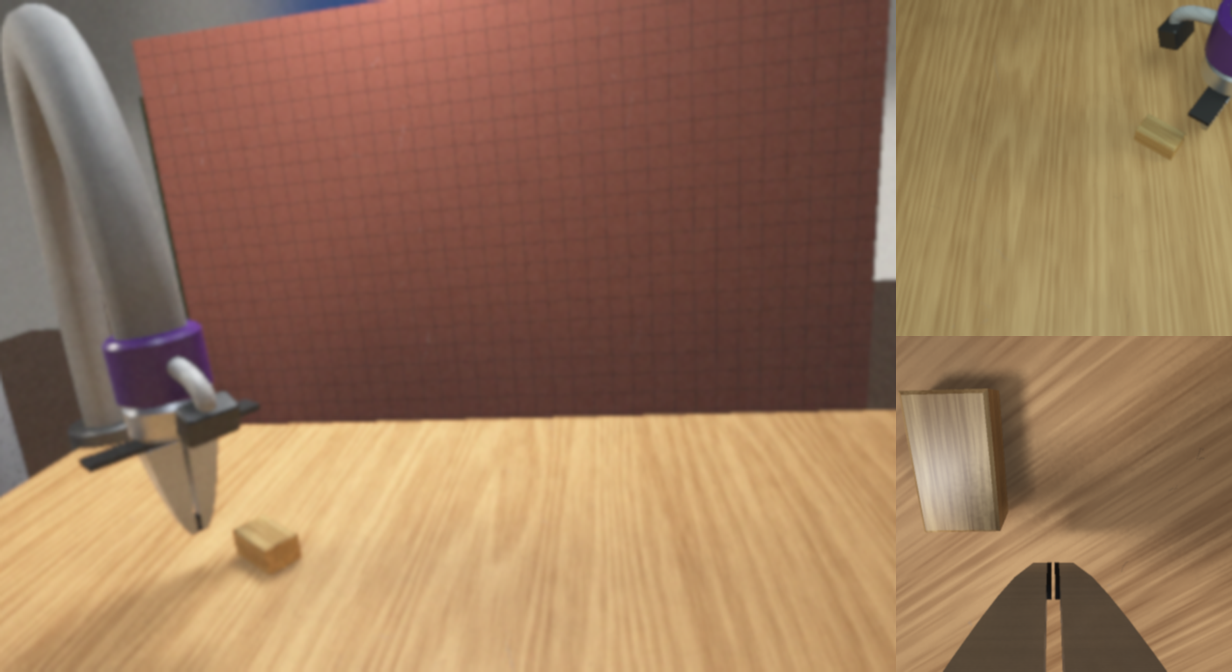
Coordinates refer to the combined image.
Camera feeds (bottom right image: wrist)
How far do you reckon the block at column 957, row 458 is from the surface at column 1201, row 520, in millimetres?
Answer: 111 millimetres
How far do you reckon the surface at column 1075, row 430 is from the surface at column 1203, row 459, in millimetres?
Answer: 57 millimetres
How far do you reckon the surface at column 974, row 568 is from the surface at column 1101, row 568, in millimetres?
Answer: 63 millimetres
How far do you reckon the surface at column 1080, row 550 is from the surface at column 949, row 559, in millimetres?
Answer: 64 millimetres
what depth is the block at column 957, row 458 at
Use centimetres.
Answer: 10.0 centimetres
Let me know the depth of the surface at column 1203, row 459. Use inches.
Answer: 5.0 inches
